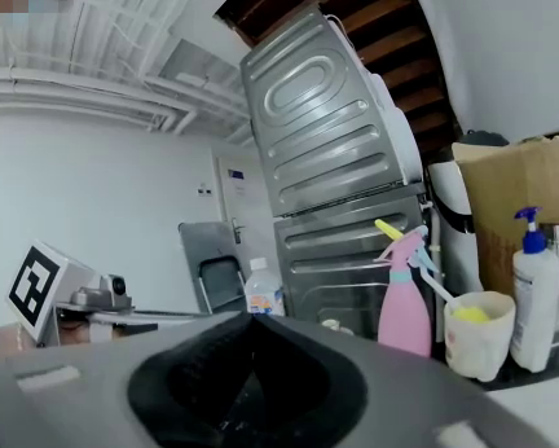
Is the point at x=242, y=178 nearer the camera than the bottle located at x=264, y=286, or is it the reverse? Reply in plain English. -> I'd say the bottle located at x=264, y=286.
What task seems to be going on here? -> No clear task is visible; the gripper is just facing a room with bottles and a cup standing nearby.
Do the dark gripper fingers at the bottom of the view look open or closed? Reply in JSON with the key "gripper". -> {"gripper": "closed"}
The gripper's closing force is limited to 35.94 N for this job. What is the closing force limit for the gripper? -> 35.94 N
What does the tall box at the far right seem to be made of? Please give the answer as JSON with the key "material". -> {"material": "cardboard"}
